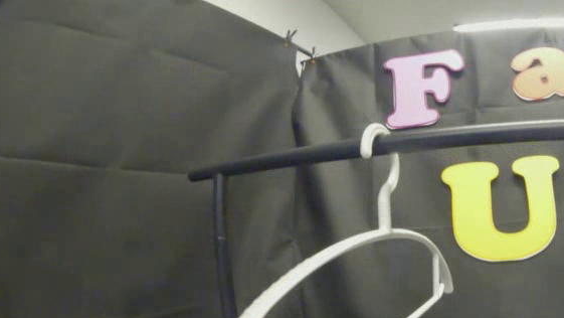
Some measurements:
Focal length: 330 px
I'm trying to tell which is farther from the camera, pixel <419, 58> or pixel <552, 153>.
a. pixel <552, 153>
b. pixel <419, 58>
b
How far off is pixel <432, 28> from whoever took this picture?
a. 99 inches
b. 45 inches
a
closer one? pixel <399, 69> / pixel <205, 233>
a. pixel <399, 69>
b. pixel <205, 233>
b
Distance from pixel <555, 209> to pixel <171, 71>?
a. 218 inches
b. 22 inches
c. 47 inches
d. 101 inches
c
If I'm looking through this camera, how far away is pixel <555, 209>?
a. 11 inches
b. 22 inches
b
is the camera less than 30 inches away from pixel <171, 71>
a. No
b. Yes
a
